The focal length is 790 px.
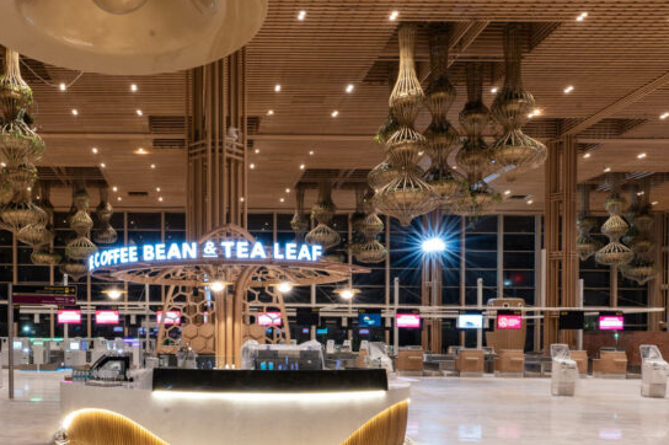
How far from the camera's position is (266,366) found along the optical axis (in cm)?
799

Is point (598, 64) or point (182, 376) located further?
point (598, 64)

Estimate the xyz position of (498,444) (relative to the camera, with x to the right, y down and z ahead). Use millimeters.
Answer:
(1784, 2431, 9103)

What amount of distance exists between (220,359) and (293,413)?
6.98 feet

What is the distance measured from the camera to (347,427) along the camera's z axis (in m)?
7.52

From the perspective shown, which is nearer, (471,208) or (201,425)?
(201,425)

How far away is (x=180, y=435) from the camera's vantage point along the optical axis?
7214 mm

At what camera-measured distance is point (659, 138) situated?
75.5 ft

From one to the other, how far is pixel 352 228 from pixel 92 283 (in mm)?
13658

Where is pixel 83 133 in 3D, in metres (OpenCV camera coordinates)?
(-6.94, -2.45, 21.15)

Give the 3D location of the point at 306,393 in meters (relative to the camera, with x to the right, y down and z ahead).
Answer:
(-0.27, 1.56, 7.37)

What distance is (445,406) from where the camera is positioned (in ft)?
43.3

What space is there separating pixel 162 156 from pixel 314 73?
9252mm

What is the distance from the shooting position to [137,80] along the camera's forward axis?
16567mm

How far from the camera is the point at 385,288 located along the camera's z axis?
35512 mm

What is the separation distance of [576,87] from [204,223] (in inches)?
440

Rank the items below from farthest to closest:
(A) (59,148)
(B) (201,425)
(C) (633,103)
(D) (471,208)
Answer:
(A) (59,148), (C) (633,103), (D) (471,208), (B) (201,425)

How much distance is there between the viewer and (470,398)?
14610 millimetres

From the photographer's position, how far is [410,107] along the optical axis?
14026 mm

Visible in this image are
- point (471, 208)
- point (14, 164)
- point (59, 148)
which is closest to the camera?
point (14, 164)

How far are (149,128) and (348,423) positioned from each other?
591 inches

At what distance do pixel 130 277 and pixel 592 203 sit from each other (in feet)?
95.3

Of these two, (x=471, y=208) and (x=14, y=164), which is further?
(x=471, y=208)
